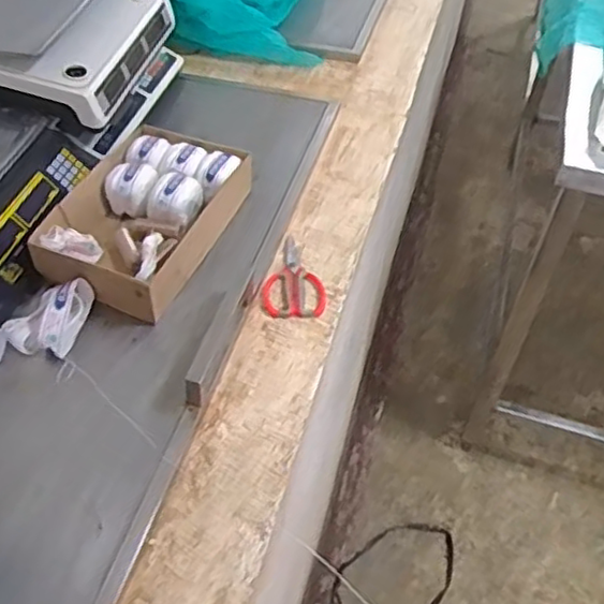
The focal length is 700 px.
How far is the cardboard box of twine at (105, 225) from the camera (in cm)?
96.9
